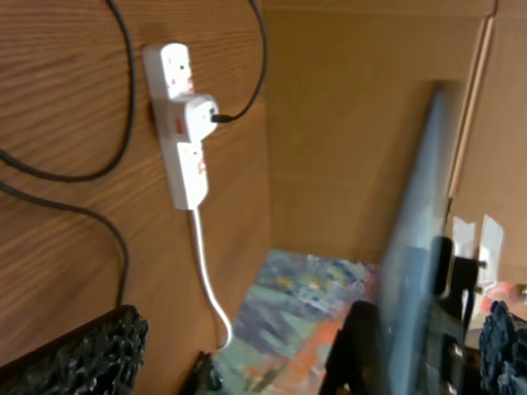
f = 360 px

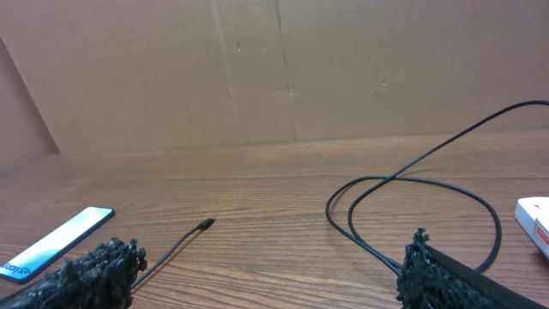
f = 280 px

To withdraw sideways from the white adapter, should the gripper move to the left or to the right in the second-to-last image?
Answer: right
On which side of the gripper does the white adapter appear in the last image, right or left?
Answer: right
